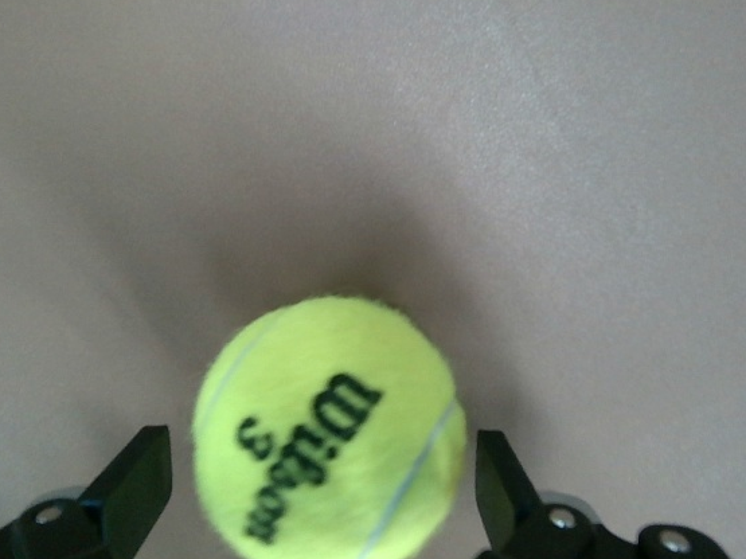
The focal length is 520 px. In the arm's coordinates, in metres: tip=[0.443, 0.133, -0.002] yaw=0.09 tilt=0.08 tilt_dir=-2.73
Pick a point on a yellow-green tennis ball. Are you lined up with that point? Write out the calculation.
Yellow-green tennis ball: at (329, 426)
Spot straight below the gripper: (328, 442)
Gap right in the image ≈ 0.007 m
Gap up in the image ≈ 0.028 m
Image right, in the arm's axes = (cos(yaw), sin(yaw)) = (cos(0.09), sin(0.09)) = (0.996, 0.090)
Image up, in the arm's axes = (-sin(yaw), cos(yaw)) = (-0.090, 0.996)
Move = gap right * image right + gap up * image up = 0.007 * (0.996, 0.090) + 0.028 * (-0.090, 0.996) = (0.004, 0.029) m
New position = tip + move = (0.443, 0.133) + (0.004, 0.029) = (0.447, 0.162) m
Distance to move = sqrt(0.004^2 + 0.029^2) = 0.029 m
Lined up (within 0.02 m)? 0.029 >= 0.02, so no
